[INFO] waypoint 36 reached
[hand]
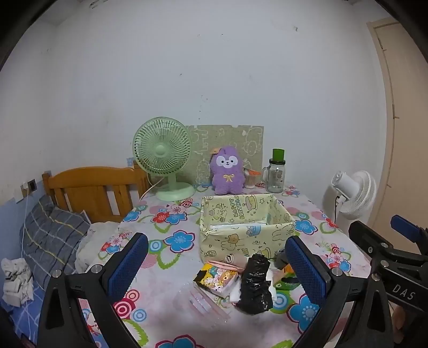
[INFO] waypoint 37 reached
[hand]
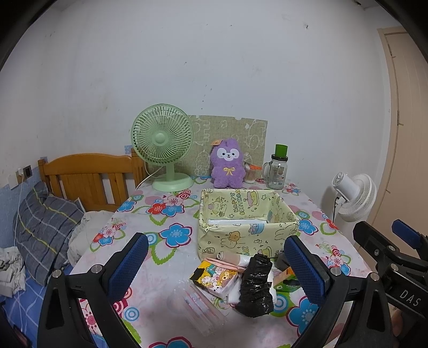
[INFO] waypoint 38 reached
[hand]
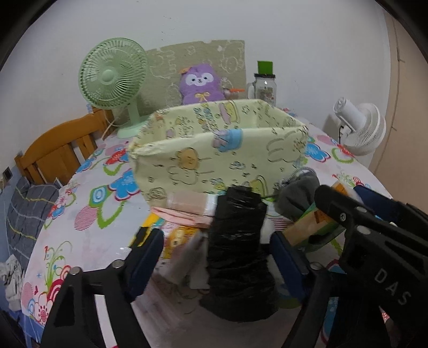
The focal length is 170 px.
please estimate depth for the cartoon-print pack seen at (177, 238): 13.7 cm
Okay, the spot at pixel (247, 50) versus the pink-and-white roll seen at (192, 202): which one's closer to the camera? The pink-and-white roll seen at (192, 202)
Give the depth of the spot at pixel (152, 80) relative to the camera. 50.6 cm
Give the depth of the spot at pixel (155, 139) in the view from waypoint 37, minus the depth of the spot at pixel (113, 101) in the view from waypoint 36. -15.4 cm
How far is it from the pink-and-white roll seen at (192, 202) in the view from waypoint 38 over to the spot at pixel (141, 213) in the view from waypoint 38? 10.0 cm
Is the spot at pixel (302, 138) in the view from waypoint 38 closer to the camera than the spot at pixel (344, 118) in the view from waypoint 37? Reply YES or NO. YES
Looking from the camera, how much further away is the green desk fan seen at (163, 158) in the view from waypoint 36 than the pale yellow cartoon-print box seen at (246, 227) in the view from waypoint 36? 24.5 cm
